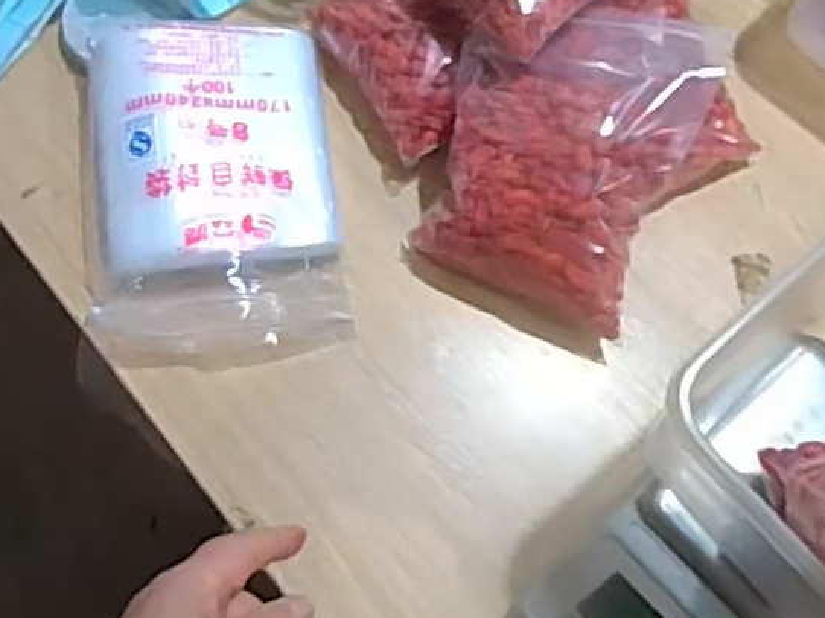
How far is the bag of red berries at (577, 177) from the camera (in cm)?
66.9
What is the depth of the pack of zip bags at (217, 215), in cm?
68.2
